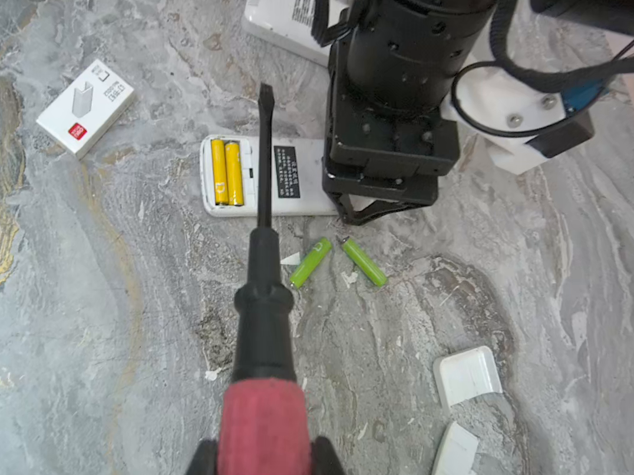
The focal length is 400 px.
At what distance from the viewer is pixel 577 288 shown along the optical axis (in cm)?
42.1

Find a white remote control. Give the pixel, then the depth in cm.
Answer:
[299, 176], 28.8 cm

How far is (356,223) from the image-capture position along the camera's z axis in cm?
29.8

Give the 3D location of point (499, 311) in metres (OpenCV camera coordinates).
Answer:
(0.155, 0.060, 0.372)

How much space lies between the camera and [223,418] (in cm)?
8.4

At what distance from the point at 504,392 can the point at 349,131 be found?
0.26 meters

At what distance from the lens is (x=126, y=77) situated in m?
0.26

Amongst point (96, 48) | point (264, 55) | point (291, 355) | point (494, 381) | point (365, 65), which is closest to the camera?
point (291, 355)

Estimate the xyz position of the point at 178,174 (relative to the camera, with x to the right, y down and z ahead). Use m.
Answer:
(-0.099, -0.041, 0.266)

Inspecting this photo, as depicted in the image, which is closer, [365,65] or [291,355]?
[291,355]

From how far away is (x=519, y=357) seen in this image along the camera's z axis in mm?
371

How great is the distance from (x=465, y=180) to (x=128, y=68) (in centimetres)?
30.0

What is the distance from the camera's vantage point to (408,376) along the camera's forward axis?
0.32m

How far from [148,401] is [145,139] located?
0.16m

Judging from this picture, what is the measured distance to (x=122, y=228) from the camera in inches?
9.56

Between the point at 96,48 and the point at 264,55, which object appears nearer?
the point at 96,48

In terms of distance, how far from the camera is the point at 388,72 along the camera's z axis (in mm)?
197

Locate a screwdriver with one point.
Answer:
(265, 280)

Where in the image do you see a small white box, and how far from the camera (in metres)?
(85, 108), 0.232 metres

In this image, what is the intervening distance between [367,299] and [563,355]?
207 millimetres
